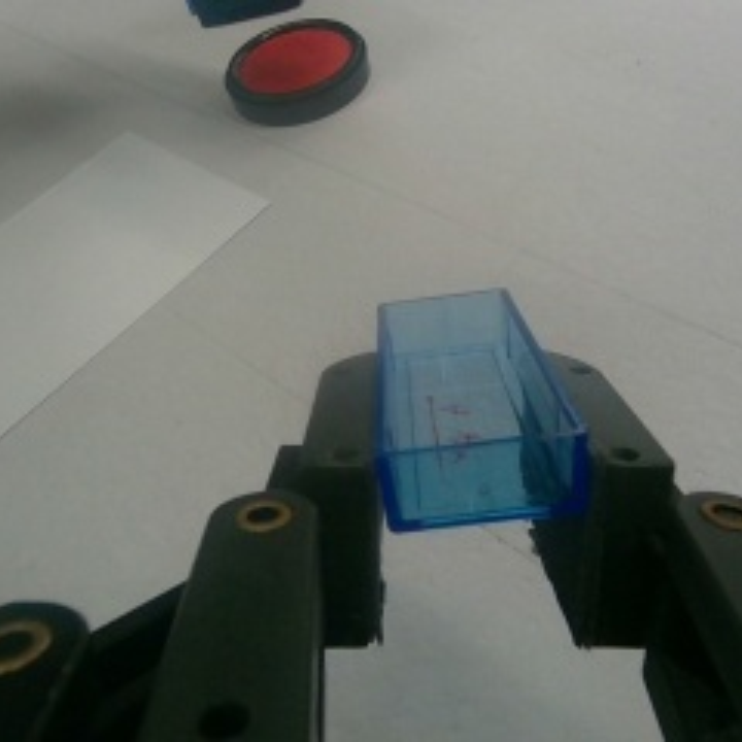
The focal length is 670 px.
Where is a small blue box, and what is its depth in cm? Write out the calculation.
Location: (483, 462)
Edge pixels: (379, 417), (567, 399)
Apparent size = √((567 − 379)² + (417 − 399)²) = 189 px
True size ≈ 2.4 cm
Distance from the camera = focal length × true size / apparent size = 670 × 2.4 / 189 = 8.5 cm
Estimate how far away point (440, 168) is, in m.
0.271
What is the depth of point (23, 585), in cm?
19.6
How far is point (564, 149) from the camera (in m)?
0.265
